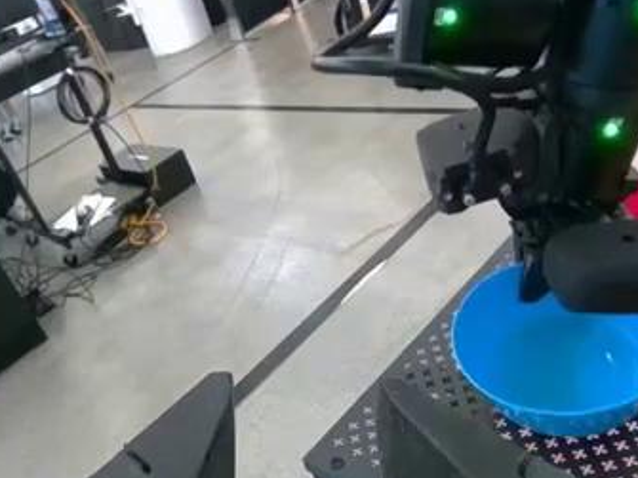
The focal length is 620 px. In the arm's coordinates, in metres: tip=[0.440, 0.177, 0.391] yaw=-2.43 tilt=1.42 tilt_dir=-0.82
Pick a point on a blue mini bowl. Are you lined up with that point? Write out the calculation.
Blue mini bowl: pixel (572, 355)
Spot straight below the gripper: below the picture
Offset right in the picture ≈ 0.145 m
Offset up in the picture ≈ 0.242 m
Picture right, in the arm's axes = (cos(yaw), sin(yaw)) = (cos(-2.43), sin(-2.43)) = (-0.757, -0.653)
Picture up, in the arm's axes = (-sin(yaw), cos(yaw)) = (0.653, -0.757)
Move = offset right × picture right + offset up × picture up = 0.145 × (-0.757, -0.653) + 0.242 × (0.653, -0.757) = (0.048, -0.278) m
New position = tip + move = (0.440, 0.177) + (0.048, -0.278) = (0.488, -0.101) m
Length of the move = √(0.048² + (-0.278)²) = 0.282 m
Lined up (within 0.02 m)? 0.282 ≥ 0.02, so no
